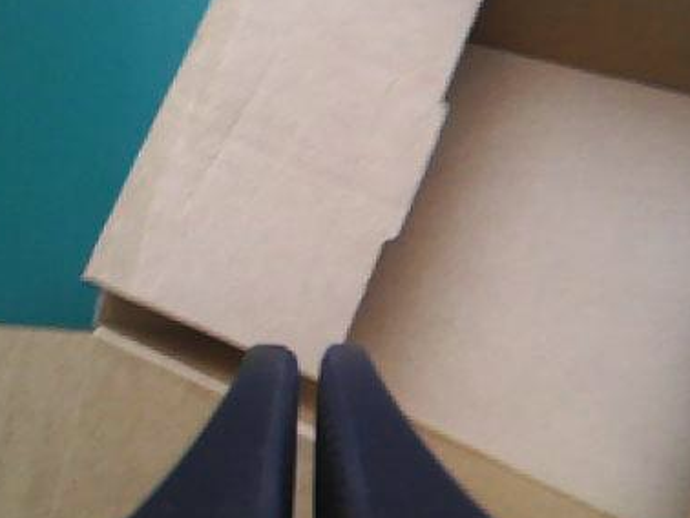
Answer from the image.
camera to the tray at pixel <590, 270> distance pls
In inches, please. 14.6 in
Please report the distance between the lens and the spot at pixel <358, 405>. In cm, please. 10.2 cm
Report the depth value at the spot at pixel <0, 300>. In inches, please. 18.1 in
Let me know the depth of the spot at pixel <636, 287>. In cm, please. 36.3 cm
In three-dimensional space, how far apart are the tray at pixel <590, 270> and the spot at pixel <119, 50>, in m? 0.270 m
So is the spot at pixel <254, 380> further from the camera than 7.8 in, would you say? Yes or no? no
